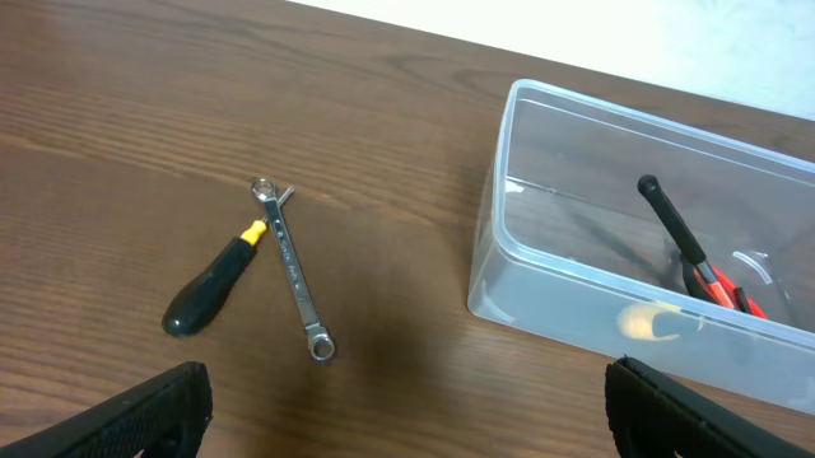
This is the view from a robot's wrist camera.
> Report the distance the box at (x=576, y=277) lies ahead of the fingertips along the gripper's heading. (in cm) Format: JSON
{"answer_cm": 12.4}
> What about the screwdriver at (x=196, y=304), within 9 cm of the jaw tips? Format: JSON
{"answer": false}
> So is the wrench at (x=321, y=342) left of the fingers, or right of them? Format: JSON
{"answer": "left"}
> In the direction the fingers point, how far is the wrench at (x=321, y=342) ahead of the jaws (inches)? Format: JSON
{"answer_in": 5.6}
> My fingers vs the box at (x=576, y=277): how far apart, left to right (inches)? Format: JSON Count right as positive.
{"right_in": 3.6}
